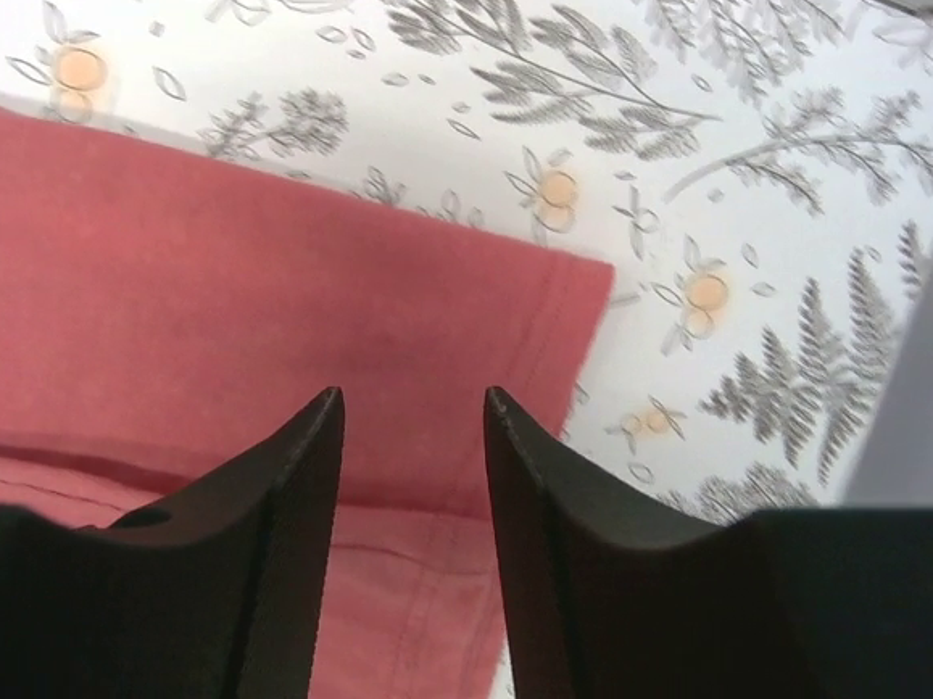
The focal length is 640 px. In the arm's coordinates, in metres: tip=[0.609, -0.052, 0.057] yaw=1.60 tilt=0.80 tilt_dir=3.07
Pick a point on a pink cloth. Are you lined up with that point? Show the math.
Pink cloth: pixel (124, 305)
Where the gripper would land if lowered straight down: (399, 372)
Error right in the image ≈ -0.078 m
Error up in the image ≈ 0.021 m
Image right, in the arm's axes = (cos(yaw), sin(yaw)) = (cos(1.60), sin(1.60)) = (-0.029, 1.000)
Image up, in the arm's axes = (-sin(yaw), cos(yaw)) = (-1.000, -0.029)
Move = error right × image right + error up × image up = -0.078 × (-0.029, 1.000) + 0.021 × (-1.000, -0.029) = (-0.019, -0.079) m
Goal = tip + move = (0.609, -0.052) + (-0.019, -0.079) = (0.590, -0.131) m
Length of the move = √((-0.019)² + (-0.079)²) = 0.081 m
Lined up (within 0.02 m)? 0.081 ≥ 0.02, so no
